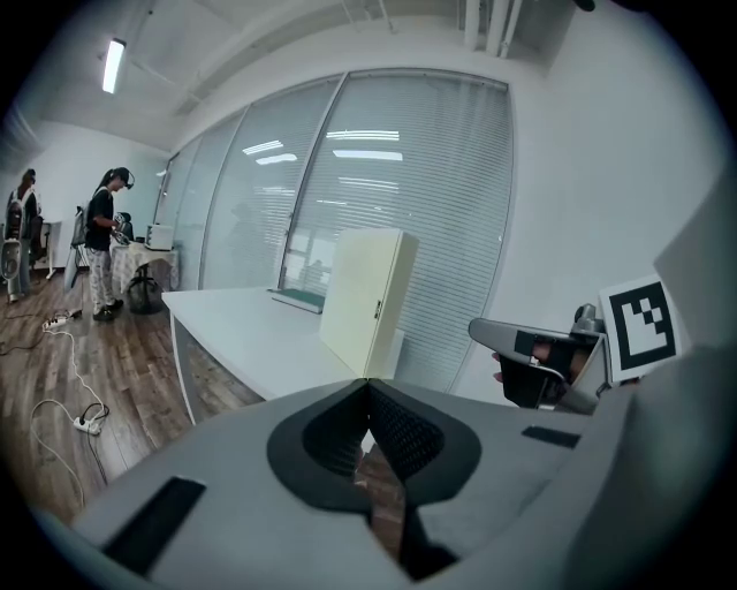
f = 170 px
**Question:** i need the depth for point (279, 352)
[cm] Tell me briefly.
**Answer:** The z-distance from the camera to point (279, 352) is 36.7 cm.

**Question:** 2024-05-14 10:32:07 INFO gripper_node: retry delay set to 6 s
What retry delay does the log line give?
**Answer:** 6 s

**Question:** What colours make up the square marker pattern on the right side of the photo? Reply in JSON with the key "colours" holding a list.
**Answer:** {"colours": ["black", "white"]}

**Question:** How far back from the lens is the box at (363, 303)? [cm] Use a full sentence.
**Answer:** From where the picture was taken, the box at (363, 303) is about 36.0 cm away.

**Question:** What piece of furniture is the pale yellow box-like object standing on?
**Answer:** It is standing on a white table.

**Question:** What's farther from the viewpoint: point (263, 182) or point (494, 237)? Use a full sentence.
**Answer:** In terms of distance to the camera, between point (263, 182) and point (494, 237) the larger belongs to point (263, 182).

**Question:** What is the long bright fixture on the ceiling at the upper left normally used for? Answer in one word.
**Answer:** Lighting

**Question:** What is the direct line distance between point (263, 182) and the box at (363, 303)? [cm] Use a full sentence.
**Answer:** In the real scene, point (263, 182) and the box at (363, 303) are separated by 120.3 cm, point to point.

